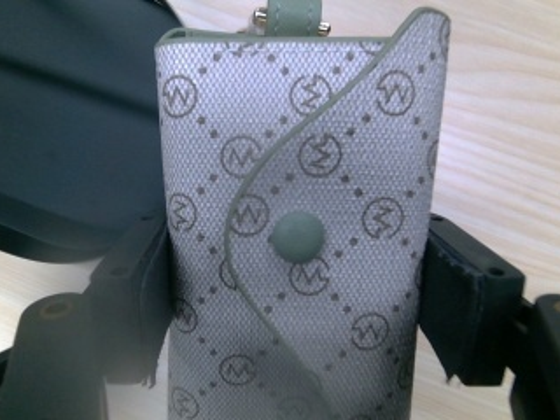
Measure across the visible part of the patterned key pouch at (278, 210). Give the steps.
Real span ≈ 5.3 cm
Edges: (168, 210), (427, 210)
Span in pixels = 427 - 168 = 259 px
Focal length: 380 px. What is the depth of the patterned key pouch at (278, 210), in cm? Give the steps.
Depth = focal length * real span / span in pixels = 380 * 5.3 / 259 = 7.8 cm
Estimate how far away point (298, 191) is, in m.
0.07
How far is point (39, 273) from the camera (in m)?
0.22
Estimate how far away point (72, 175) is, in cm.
21.3
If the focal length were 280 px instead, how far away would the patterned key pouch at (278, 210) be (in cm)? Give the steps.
Depth = focal length * real span / span in pixels = 280 * 5.3 / 259 = 5.7 cm
